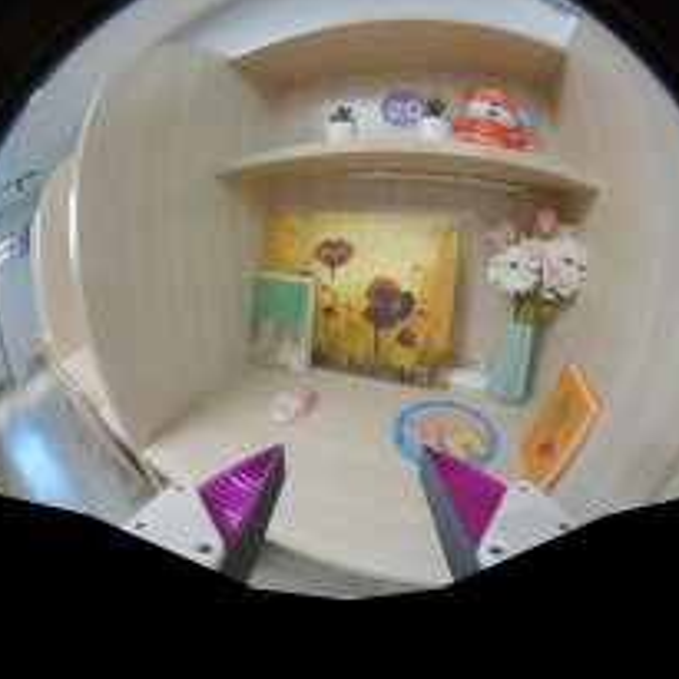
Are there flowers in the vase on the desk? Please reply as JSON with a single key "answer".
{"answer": "yes"}
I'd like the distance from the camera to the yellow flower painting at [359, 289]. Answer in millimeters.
roughly 675 mm
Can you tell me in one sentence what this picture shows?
A gripper with purple-lined fingers reaches toward a light wooden desk nook holding a poppy painting, books, a vase of flowers and a round mat, with small potted plants and a plush toy on the shelf above.
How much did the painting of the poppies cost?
I can't tell its price from the photo.
